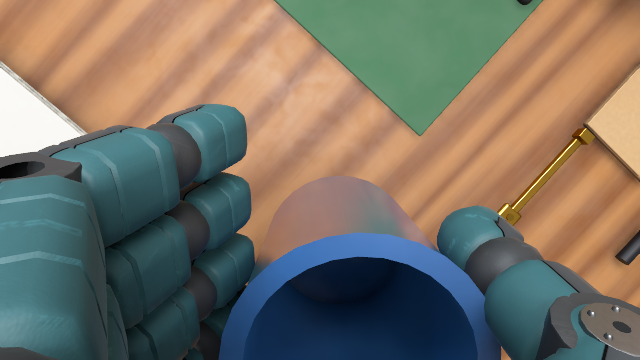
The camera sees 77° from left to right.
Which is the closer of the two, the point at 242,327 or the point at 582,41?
the point at 242,327

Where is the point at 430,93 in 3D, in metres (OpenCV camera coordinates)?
(0.123, -0.096, 0.449)

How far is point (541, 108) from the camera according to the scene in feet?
1.516

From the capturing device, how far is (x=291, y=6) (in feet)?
1.415

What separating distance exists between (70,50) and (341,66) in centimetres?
29.0

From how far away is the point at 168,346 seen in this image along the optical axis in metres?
0.131

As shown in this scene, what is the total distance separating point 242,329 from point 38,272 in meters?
0.086

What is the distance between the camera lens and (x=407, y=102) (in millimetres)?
448

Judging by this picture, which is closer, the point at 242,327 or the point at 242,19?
the point at 242,327

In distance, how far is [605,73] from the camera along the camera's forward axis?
46.2 cm

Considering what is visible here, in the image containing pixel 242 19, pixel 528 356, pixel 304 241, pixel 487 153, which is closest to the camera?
pixel 528 356

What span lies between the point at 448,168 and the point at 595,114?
0.574ft

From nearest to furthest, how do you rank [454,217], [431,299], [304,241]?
[304,241]
[454,217]
[431,299]

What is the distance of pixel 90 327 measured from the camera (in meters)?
0.058

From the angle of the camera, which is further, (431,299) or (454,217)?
(431,299)

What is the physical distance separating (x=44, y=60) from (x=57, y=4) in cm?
6.0

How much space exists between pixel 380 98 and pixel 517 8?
0.180 meters

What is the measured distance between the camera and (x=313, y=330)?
0.227 meters

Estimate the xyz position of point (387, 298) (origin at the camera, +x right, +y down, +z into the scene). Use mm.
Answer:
(41, 72, 245)

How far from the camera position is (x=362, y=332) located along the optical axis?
22.8 centimetres

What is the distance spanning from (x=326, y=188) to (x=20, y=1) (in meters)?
0.425

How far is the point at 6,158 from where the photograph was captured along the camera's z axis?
0.097 meters

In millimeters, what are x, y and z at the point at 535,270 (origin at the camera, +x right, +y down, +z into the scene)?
(67, 28, 125)
